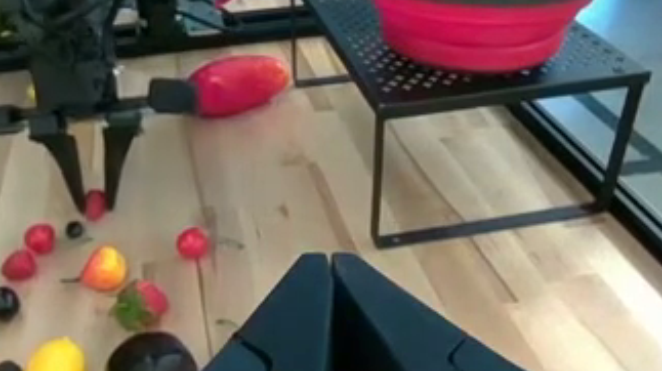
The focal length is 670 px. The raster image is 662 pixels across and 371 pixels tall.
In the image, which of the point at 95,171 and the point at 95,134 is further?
the point at 95,134

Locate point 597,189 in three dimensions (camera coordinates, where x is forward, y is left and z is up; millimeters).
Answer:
(608, -233, -4)

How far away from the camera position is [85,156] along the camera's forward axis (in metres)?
0.658

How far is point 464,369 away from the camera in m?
0.069

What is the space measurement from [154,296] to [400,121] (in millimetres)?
351

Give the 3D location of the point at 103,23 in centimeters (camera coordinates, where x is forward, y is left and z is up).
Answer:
(51.2, 18.0, 12.8)

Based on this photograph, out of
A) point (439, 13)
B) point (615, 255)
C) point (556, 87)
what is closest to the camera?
point (439, 13)

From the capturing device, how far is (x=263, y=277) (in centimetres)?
52.4

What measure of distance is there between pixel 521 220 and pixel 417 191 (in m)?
0.094

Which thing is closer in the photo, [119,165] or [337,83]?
[119,165]

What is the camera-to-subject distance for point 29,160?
658 millimetres

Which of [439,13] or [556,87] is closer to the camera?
[439,13]

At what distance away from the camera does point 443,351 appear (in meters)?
0.072

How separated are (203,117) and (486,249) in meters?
0.345

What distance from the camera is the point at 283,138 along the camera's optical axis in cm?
69.6

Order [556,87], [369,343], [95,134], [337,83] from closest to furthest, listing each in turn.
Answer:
[369,343]
[556,87]
[95,134]
[337,83]

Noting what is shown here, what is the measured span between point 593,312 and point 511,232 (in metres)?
0.099

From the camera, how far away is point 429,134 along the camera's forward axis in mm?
705

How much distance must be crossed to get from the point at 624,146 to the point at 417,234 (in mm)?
182

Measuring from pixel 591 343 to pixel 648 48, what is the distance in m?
2.644

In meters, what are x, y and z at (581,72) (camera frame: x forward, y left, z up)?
(0.512, -0.185, 0.084)

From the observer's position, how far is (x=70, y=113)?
524 millimetres

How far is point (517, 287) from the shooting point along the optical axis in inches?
20.43
